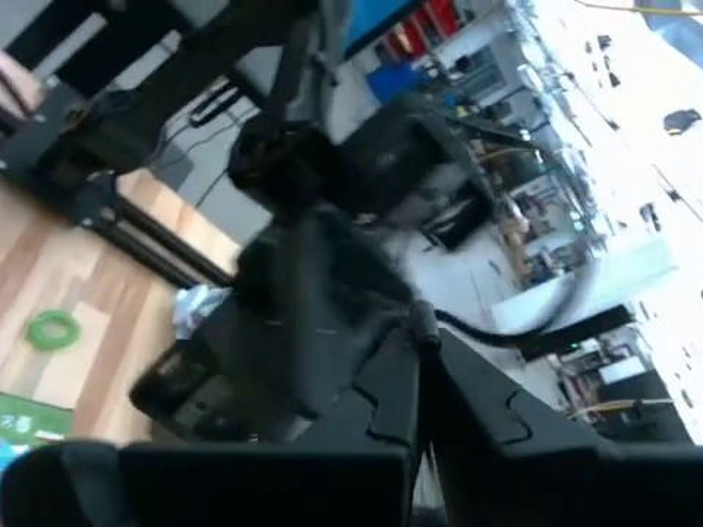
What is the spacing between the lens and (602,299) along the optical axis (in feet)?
14.576

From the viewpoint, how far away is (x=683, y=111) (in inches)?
156.76

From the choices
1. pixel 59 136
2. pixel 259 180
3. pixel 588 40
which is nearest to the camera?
pixel 259 180

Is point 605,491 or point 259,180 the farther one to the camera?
point 259,180

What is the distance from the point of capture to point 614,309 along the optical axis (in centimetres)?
441.0

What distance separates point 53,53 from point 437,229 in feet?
5.102

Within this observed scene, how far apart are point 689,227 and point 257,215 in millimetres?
3678

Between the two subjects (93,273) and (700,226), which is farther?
(700,226)

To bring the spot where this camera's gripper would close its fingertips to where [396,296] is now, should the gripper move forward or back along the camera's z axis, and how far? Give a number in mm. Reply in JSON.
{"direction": "forward", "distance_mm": 90}

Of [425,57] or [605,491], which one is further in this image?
[425,57]

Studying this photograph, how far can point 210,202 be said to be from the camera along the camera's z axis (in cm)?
239.6

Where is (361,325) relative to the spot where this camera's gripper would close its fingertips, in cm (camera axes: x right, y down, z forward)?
(-1.2, 0.4, 7.1)

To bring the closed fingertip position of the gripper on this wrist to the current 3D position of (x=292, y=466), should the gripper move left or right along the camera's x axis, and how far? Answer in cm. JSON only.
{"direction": "left", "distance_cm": 2.0}

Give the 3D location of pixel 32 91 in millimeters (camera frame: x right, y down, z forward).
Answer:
(-436, -236, 670)

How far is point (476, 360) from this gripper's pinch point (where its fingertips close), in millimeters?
25

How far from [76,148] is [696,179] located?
186.66 inches

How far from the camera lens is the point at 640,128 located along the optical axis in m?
4.297

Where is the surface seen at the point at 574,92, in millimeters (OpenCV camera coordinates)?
(2329, -1777, 4828)

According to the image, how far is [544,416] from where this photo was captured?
6.4 cm

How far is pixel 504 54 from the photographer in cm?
526.1

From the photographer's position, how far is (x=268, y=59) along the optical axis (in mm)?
1083

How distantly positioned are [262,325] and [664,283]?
16.203 ft

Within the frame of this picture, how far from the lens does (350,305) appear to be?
0.184 m

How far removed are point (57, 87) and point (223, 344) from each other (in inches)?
26.40

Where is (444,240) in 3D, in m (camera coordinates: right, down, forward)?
(0.045, -0.011, 0.229)

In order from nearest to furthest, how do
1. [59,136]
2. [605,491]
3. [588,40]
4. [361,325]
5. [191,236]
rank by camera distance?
[605,491] → [361,325] → [59,136] → [191,236] → [588,40]

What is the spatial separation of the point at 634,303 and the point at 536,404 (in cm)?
508.7
